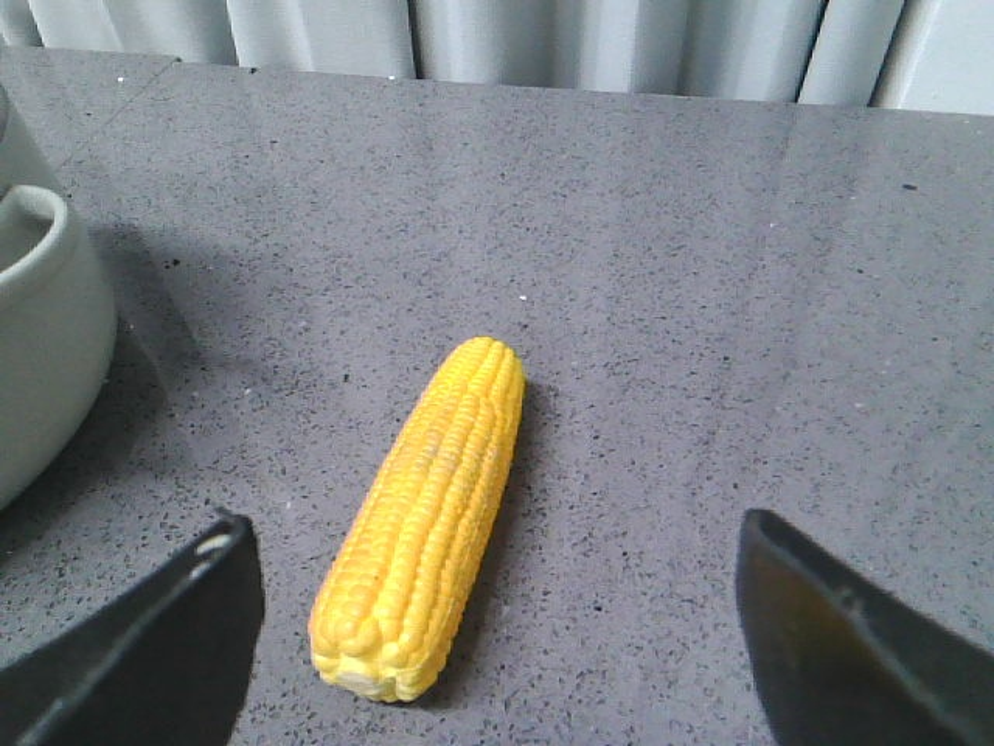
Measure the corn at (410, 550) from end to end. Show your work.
Actual span ≈ 15.4 cm
Opposite edges: (357, 693), (490, 338)
Span in the image = √((490 − 357)² + (693 − 338)²) = 379 px
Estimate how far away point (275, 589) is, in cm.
29.9
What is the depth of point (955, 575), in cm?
30.0
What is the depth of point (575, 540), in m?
0.314
